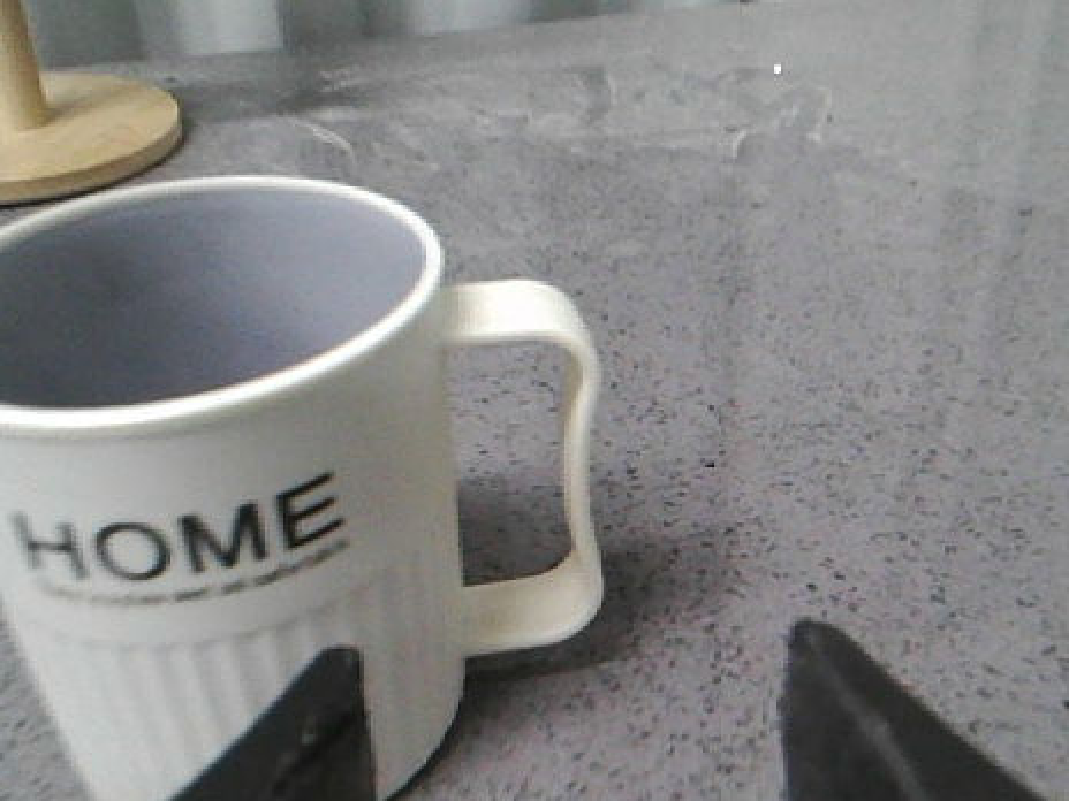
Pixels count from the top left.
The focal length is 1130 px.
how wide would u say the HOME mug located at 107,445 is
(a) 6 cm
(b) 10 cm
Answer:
b
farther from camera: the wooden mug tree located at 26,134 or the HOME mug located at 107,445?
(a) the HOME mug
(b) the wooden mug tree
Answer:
b
